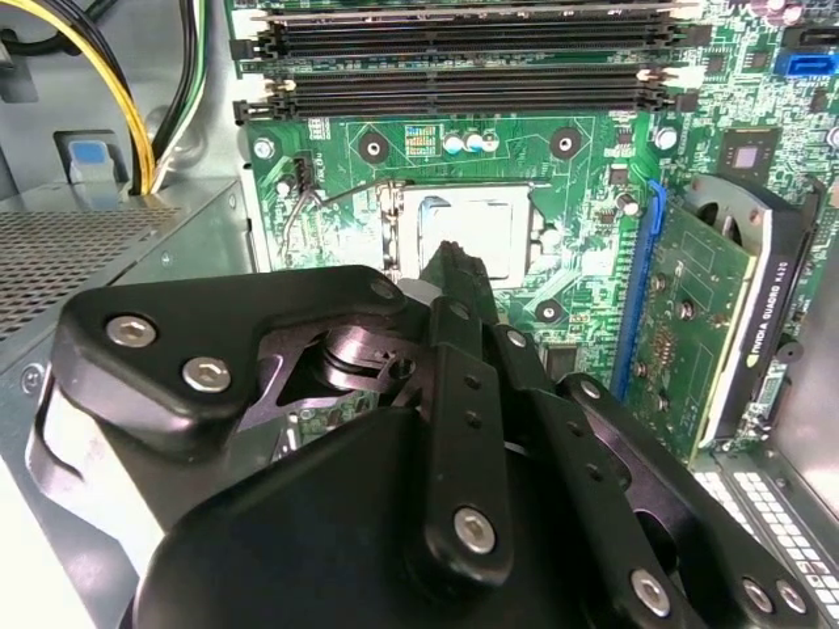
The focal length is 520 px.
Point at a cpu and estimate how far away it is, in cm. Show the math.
Pixel: (475, 224)
Opposite edges: (399, 237), (528, 237)
Size in the image = 528 − 399 = 129 px
Actual size ≈ 5.4 cm
Distance from the camera = focal length × actual size / size in the image = 520 × 5.4 / 129 = 21.8 cm
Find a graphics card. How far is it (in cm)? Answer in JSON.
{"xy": [709, 315], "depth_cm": 17.0}
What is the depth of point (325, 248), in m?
0.226
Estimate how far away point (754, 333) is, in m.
0.161
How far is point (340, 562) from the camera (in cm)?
6.0
